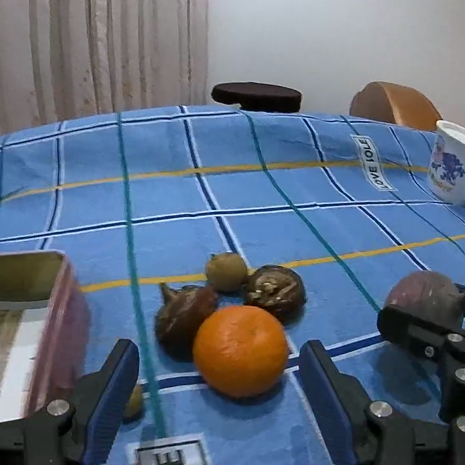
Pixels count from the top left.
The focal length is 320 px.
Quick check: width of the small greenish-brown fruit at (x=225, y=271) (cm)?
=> 2.8 cm
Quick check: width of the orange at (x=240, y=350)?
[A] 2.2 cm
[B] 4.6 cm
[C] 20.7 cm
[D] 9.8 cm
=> B
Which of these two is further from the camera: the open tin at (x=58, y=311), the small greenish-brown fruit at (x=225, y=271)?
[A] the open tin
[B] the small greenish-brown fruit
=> B
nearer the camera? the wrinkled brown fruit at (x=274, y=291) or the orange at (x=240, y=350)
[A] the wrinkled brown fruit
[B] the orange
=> B
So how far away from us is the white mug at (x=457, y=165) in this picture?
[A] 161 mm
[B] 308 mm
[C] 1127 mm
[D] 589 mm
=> B
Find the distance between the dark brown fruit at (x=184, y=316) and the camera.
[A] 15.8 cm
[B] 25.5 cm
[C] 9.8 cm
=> A
